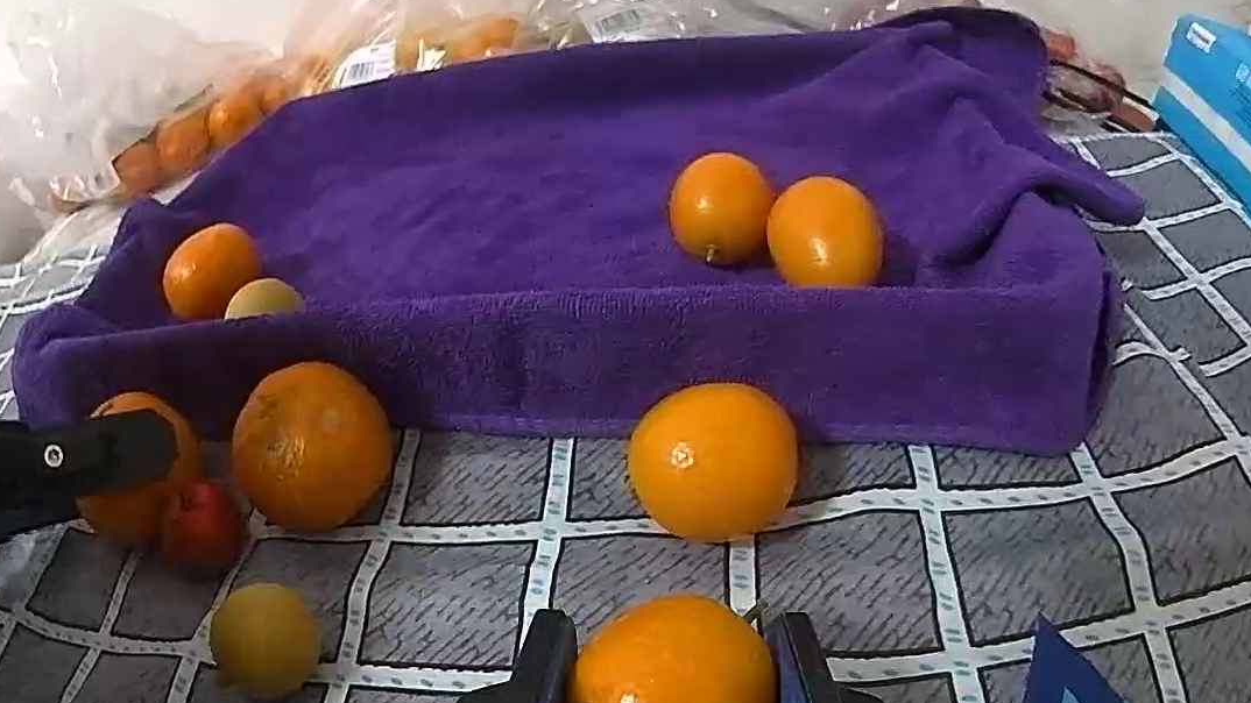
If this image were shown on a transparent display and viewed from its back, is the small red fruit at column 202, row 532 to the right or left of the orange at column 713, row 459?
Answer: Right
Hauling the orange at column 713, row 459 over to the yellow fruit at column 266, row 637, which side of the orange at column 713, row 459 is the leading side, left or right?
Answer: Left
Starting at the middle of the photo, does the path to the yellow fruit at column 266, row 637 head away from or towards the right border?
Answer: Away from
Which half of the picture would contain the small red fruit at column 202, row 532, left or right, after a flip that keeps the top and bottom edges where they are?
Answer: Right
